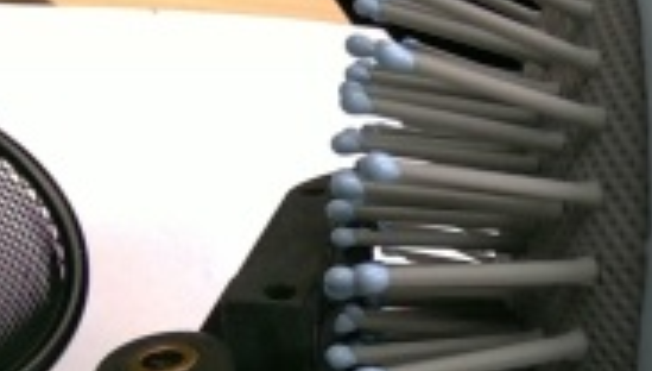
Input: Depth estimate for the spot at pixel (229, 244), please.
Output: The camera is 14.4 inches from the spot at pixel (229, 244).
Input: Determine whether the spot at pixel (19, 87) or the spot at pixel (62, 272) is closer to the camera.
Output: The spot at pixel (62, 272) is nearer the lens.
Input: Looking at this photo, what's the depth of the spot at pixel (58, 173)?
Output: I'd say 13.5 inches.
Input: Which of the spot at pixel (596, 269) or the spot at pixel (144, 251) is the shorter distance from the camera?
Output: Should be the spot at pixel (596, 269).
